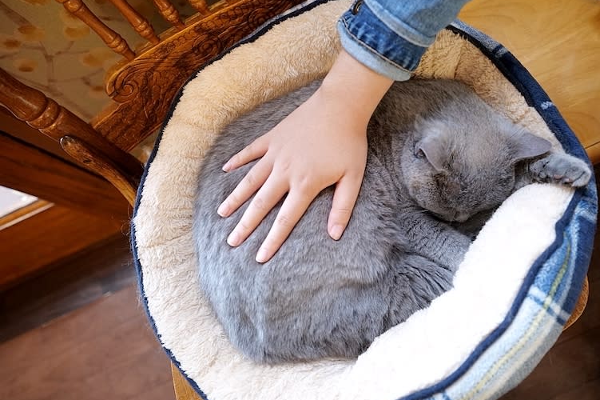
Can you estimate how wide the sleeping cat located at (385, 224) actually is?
28.2 centimeters

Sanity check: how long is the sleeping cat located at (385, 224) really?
40.7 centimeters

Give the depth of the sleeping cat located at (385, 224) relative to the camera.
75.7 centimeters

